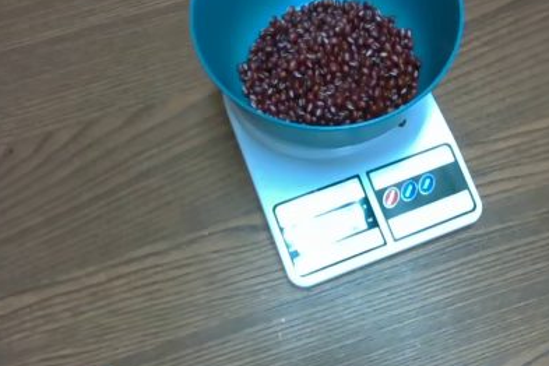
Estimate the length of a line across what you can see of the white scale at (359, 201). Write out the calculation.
Physical size ≈ 15.1 cm
Edges: (259, 196), (448, 126)
Size in pixels = √((448 − 259)² + (196 − 126)²) = 202 px
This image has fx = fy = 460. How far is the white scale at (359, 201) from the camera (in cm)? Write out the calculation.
Distance from the camera = focal length × physical size ÷ size in pixels = 460 × 15.1 ÷ 202 = 34.4 cm
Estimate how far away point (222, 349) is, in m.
0.319
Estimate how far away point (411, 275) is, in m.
0.336
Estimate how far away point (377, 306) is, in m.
0.330
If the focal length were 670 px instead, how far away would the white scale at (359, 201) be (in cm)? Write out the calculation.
Distance from the camera = focal length × physical size ÷ size in pixels = 670 × 15.1 ÷ 202 = 50.1 cm
